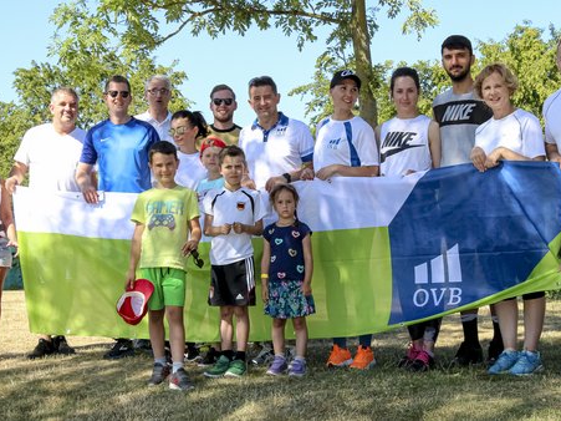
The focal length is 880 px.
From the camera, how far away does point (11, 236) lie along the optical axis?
766 centimetres

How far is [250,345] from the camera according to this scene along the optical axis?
8.34 meters

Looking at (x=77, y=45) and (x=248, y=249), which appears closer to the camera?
(x=248, y=249)

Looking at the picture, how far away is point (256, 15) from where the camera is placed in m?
14.3

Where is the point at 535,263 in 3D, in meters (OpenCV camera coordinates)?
(1.83, 0.38, 6.31)

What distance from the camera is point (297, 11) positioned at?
14443 millimetres

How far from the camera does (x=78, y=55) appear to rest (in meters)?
14.2

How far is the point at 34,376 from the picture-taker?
6.64 metres

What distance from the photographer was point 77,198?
299 inches

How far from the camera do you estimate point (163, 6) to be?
1413 centimetres

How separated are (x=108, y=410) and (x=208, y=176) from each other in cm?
231

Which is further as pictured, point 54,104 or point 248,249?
point 54,104

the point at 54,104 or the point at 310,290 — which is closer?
the point at 310,290

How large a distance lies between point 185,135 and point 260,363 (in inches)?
78.3

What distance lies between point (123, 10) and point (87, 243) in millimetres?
6824

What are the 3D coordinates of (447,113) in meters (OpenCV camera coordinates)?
(1.26, -0.73, 6.64)

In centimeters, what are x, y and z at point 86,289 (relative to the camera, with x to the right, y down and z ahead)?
(-168, 68, 764)

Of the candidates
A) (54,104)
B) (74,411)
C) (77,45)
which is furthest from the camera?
(77,45)

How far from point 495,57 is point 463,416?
110ft

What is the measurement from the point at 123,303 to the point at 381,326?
1954mm

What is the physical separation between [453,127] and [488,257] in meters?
1.01

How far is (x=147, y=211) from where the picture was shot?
251 inches

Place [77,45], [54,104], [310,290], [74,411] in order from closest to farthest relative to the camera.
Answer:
[74,411] → [310,290] → [54,104] → [77,45]
